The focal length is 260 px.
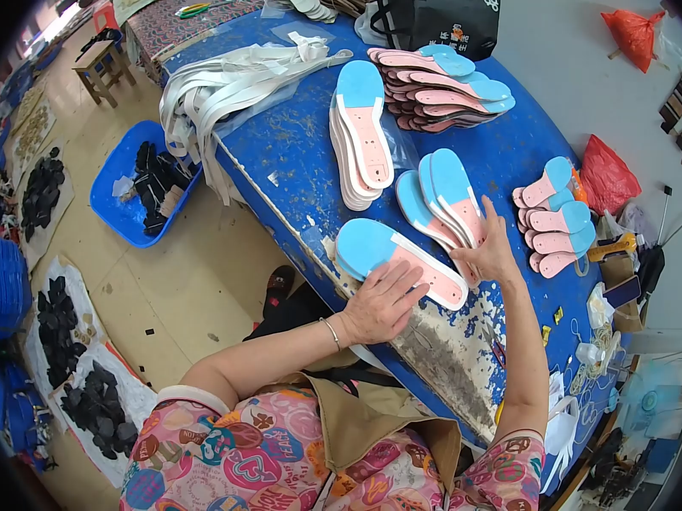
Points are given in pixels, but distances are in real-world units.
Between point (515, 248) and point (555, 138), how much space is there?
0.520 meters

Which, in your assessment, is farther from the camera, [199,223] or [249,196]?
[199,223]

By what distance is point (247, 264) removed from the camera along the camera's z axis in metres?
1.047

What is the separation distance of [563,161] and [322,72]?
0.665 m

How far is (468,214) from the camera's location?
413 millimetres

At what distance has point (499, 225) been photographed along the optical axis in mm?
377

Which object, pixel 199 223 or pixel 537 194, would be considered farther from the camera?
pixel 199 223

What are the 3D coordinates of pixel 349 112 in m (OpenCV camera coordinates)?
(0.011, -0.232, 0.380)

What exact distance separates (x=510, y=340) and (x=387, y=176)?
31.1 centimetres

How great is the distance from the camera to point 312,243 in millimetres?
417

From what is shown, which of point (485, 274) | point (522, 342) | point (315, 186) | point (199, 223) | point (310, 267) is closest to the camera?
point (522, 342)

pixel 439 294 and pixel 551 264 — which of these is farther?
pixel 551 264

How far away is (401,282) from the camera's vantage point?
1.231ft

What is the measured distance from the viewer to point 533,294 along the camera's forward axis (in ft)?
1.565

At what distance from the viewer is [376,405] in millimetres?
506

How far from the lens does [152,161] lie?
3.158ft

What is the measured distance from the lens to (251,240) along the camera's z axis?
107.2 centimetres

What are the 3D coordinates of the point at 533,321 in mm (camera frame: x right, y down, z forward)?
(282, 99, 301)

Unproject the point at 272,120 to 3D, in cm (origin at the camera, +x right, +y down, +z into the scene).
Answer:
(-13.5, -26.1, 44.6)

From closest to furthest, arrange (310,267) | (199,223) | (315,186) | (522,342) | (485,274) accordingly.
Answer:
1. (522,342)
2. (485,274)
3. (315,186)
4. (310,267)
5. (199,223)

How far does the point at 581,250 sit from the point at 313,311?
35.37 inches

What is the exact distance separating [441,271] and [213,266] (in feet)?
3.125

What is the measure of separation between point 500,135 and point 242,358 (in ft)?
2.414
